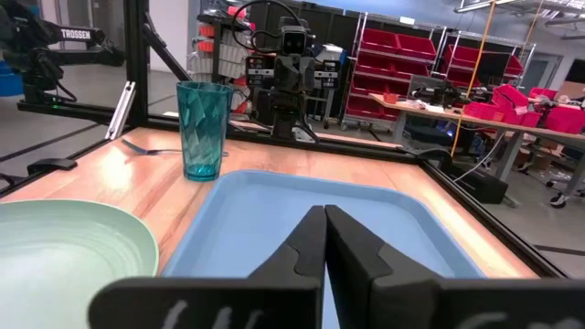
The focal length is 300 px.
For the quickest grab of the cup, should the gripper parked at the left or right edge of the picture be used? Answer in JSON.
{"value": "left"}
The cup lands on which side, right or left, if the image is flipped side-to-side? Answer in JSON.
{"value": "right"}
